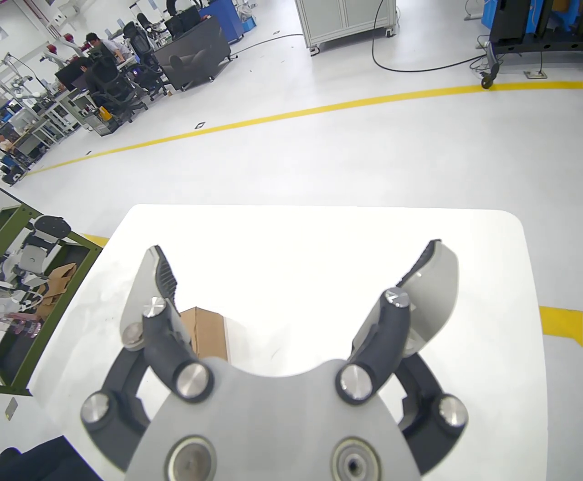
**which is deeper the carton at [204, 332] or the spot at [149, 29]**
the spot at [149, 29]

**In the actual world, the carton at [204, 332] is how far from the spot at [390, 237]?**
0.35 m

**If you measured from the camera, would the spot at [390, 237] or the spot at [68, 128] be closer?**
the spot at [390, 237]

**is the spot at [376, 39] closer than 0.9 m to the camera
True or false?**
false

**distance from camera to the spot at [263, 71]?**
2.51 m

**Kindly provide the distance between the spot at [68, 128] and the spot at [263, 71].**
4.31 m

